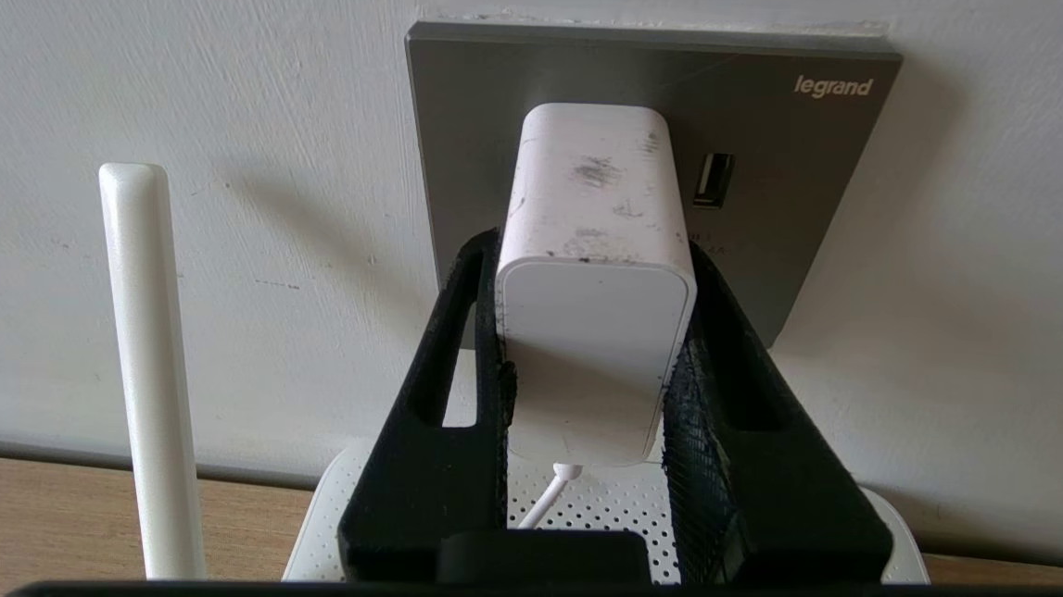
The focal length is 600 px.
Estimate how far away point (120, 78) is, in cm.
14.5
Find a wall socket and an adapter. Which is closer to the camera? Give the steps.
Wall socket: at (722, 97), depth ≈ 12.2 cm
Adapter: at (594, 281), depth ≈ 9.4 cm
Depths: 9.4 < 12.2
Answer: adapter
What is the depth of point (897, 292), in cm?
17.6
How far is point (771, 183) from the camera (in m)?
0.14
